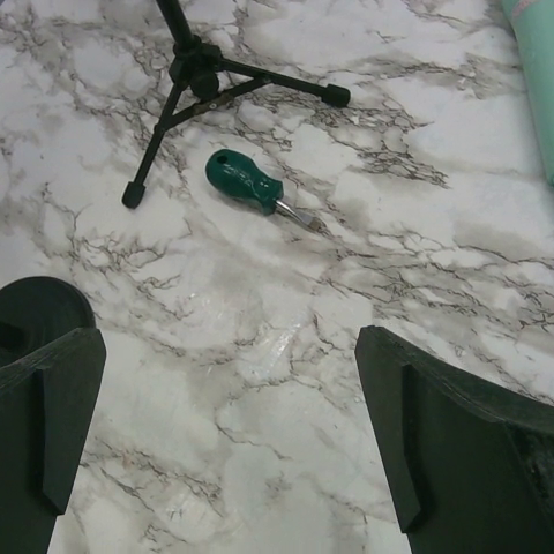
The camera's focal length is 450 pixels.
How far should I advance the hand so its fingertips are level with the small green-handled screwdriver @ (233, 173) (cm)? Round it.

That'd be 19 centimetres.

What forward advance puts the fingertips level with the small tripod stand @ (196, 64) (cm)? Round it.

About 26 centimetres.

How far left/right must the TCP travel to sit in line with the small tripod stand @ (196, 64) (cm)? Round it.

It's 3 centimetres to the left.

